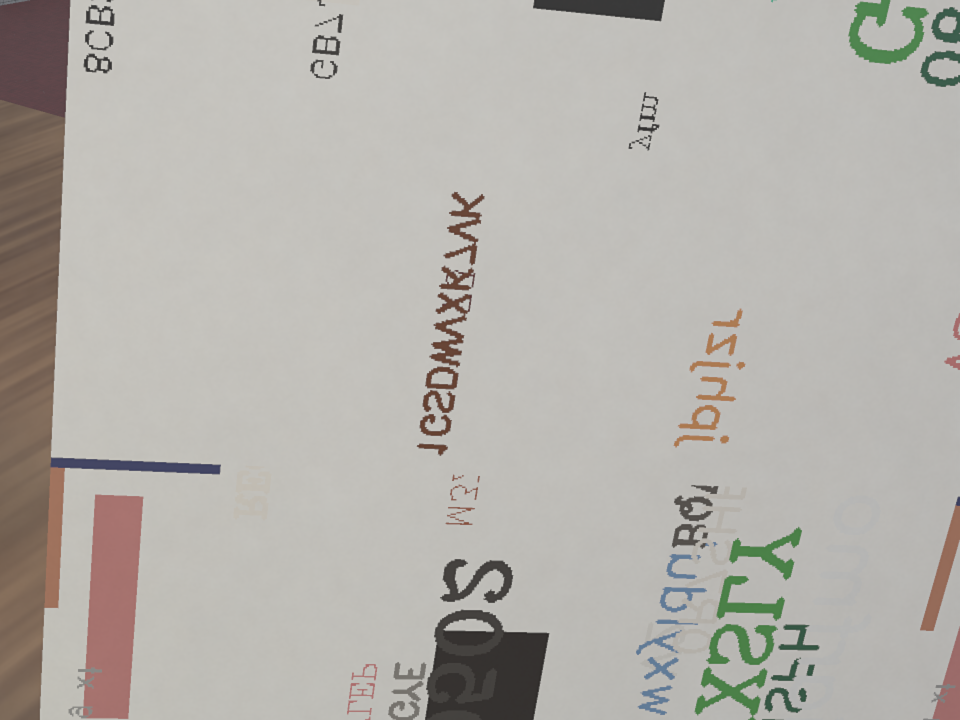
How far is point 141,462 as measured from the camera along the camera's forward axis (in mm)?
219

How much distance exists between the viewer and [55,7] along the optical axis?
4.11 metres

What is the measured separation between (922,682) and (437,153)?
111 millimetres

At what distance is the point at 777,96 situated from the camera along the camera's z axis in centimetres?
21.2

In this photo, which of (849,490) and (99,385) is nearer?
(99,385)

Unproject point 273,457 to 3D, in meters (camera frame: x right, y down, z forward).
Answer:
(-0.026, 0.012, 0.222)

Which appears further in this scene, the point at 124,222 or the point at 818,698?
the point at 818,698

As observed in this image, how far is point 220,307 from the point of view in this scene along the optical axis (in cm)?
21.2

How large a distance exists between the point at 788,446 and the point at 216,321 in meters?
0.08

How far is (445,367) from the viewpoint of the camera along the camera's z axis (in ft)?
0.72

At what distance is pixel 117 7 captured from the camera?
0.19 m

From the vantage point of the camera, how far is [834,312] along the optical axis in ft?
0.74

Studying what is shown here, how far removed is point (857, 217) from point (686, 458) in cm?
3.9

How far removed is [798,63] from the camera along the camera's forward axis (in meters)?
0.21

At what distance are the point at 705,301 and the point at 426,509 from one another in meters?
0.05

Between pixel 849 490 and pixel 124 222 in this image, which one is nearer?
pixel 124 222

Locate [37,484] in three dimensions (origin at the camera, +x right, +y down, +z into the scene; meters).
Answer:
(-0.110, 0.031, 0.429)

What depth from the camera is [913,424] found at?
236 millimetres

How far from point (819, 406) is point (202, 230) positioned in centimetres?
8.5

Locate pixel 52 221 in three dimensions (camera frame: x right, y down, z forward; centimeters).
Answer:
(-14.6, -4.7, 59.3)
